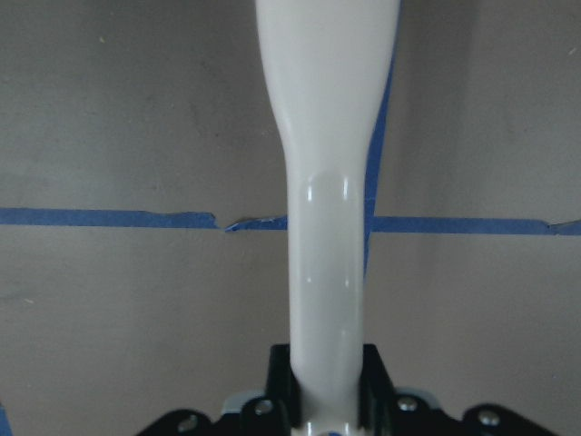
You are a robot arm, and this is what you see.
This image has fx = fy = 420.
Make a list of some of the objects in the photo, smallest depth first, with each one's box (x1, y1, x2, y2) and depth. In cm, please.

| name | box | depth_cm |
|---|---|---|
| blue tape | [364, 57, 394, 268] | 22.0 |
| blue tape | [0, 208, 219, 229] | 23.3 |
| blue tape | [225, 215, 288, 233] | 23.8 |
| blue tape | [373, 217, 581, 236] | 23.9 |

